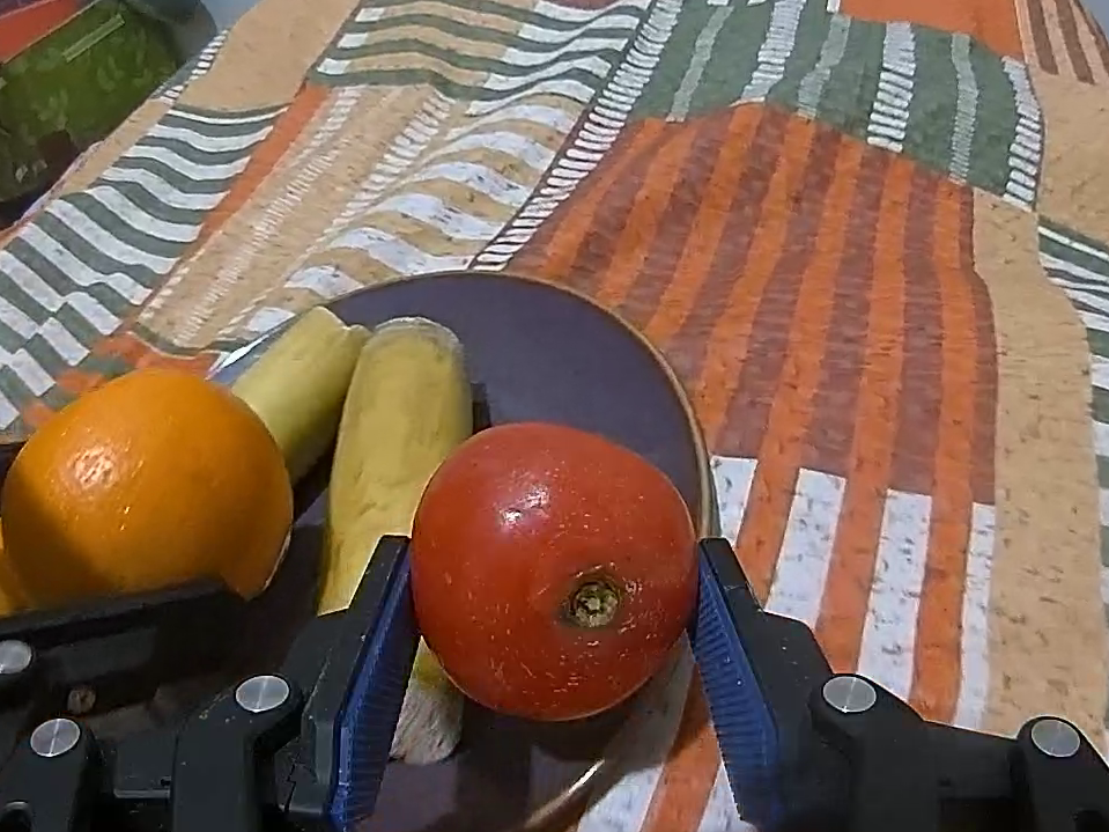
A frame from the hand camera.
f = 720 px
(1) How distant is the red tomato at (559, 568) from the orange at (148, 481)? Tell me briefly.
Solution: Just about 77 millimeters.
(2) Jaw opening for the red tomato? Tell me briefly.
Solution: 43 millimeters, roughly.
